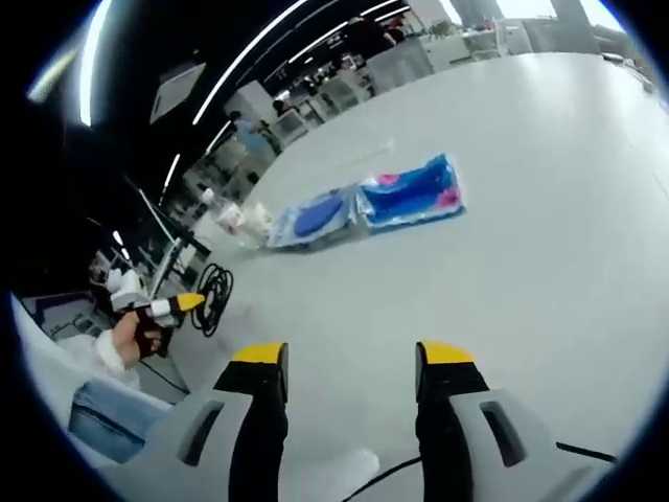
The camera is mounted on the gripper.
> Give the depth of the blue packets @ <409, 194> relative to the camera.
26.9 cm
> Give the depth of the point at <319, 323> relative to the camera.
24.3 cm
> Give the depth of the point at <320, 210> relative to the camera.
37.4 cm
> Give the depth of the point at <445, 233> relative to the camera.
21.8 cm
> Give the depth of the point at <352, 60> relative to the camera.
246.4 cm
> Give the depth of the point at <223, 264> relative to the camera.
58.3 cm
> Depth check: is the point at <442, 246> in front of the point at <476, 380> from the camera's point of view? Reply YES or NO.
NO
> Please estimate how far the point at <476, 380> lies from the blue packets @ <409, 194>.
23.9 cm
